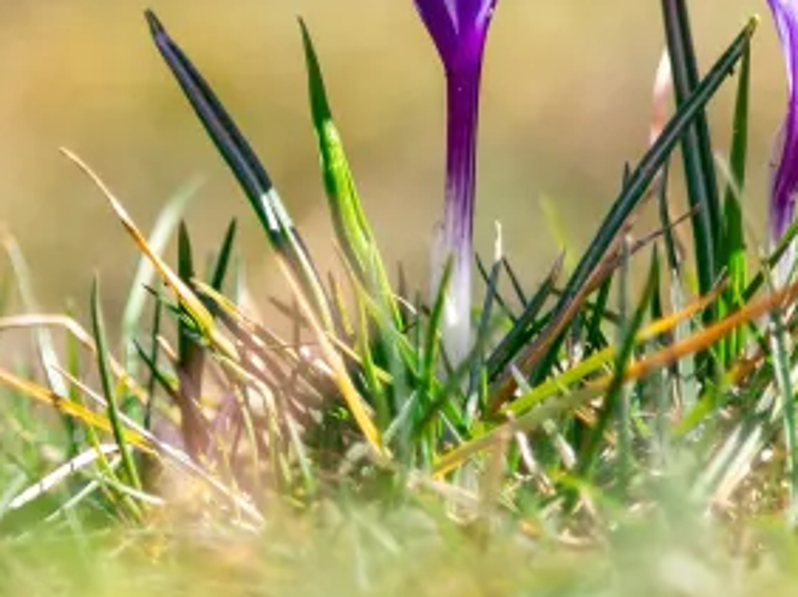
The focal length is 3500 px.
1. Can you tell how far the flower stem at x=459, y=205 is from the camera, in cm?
Roughly 41.0 centimeters
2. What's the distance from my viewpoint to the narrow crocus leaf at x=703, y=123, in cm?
Roughly 43.1 centimeters
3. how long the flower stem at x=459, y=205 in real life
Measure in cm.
Roughly 3.6 centimeters
